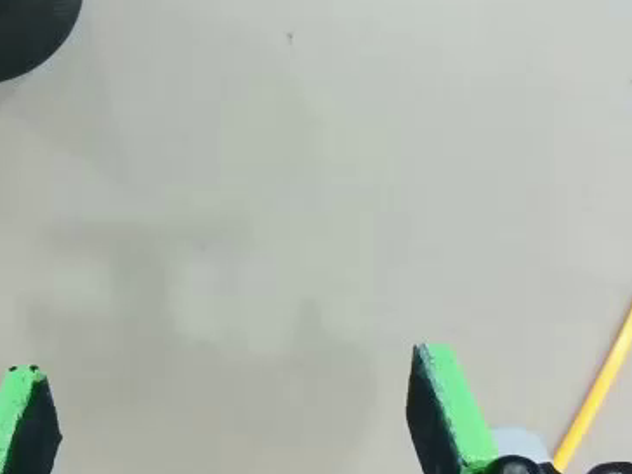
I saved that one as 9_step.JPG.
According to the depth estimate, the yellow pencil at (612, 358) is 30 cm from the camera.
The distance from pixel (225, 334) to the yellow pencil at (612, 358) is 20 cm.
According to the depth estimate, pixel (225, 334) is 25 cm from the camera.
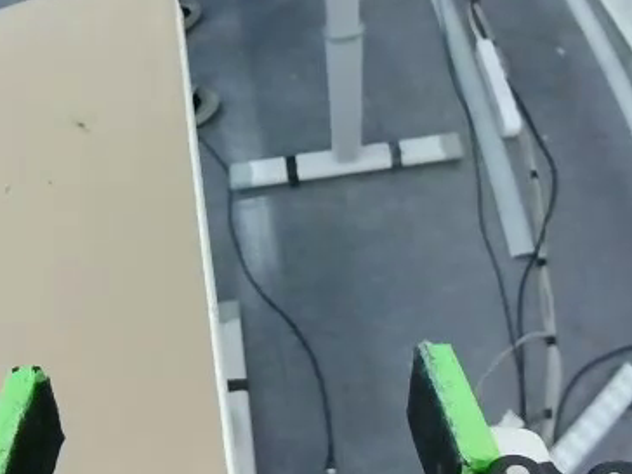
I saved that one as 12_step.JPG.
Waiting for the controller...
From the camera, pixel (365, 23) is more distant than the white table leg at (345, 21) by 60 cm.
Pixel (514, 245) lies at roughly 127 cm from the camera.
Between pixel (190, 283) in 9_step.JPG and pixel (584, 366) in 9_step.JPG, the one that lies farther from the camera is pixel (584, 366) in 9_step.JPG.
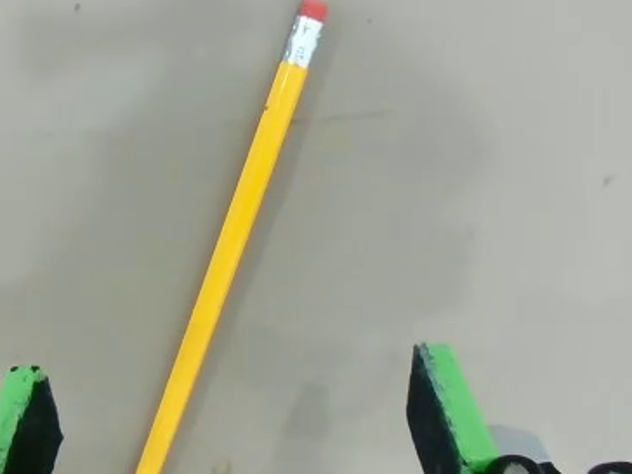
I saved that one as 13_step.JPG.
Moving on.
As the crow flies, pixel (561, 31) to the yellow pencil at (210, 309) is 13 cm.
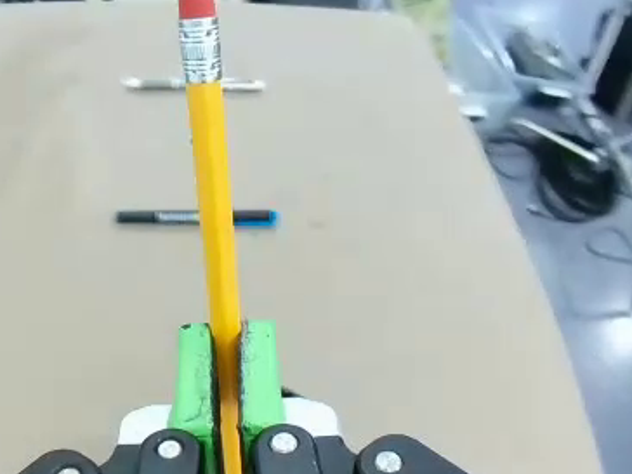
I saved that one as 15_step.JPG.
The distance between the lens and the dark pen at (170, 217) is 49 cm.
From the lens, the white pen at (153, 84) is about 61 cm away.
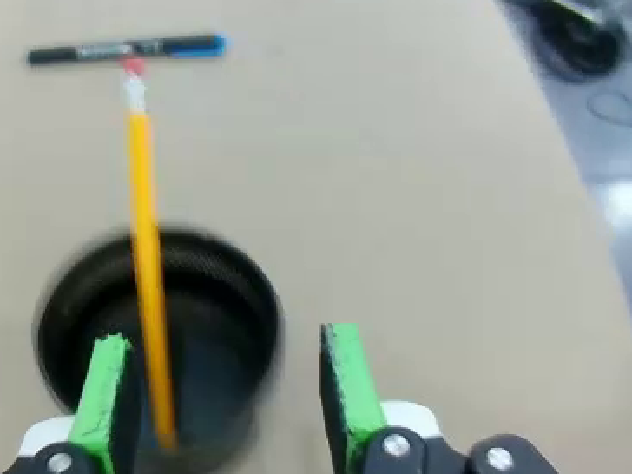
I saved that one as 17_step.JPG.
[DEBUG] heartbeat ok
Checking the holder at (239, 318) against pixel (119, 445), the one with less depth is pixel (119, 445).
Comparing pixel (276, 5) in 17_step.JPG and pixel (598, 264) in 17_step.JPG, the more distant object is pixel (276, 5) in 17_step.JPG.
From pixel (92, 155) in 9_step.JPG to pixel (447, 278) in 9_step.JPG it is 16 cm.
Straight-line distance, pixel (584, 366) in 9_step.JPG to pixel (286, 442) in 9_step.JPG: 16 cm.
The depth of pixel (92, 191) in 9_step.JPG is 24 cm.
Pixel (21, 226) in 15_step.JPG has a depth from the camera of 47 cm.
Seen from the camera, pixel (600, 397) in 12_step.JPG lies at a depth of 113 cm.
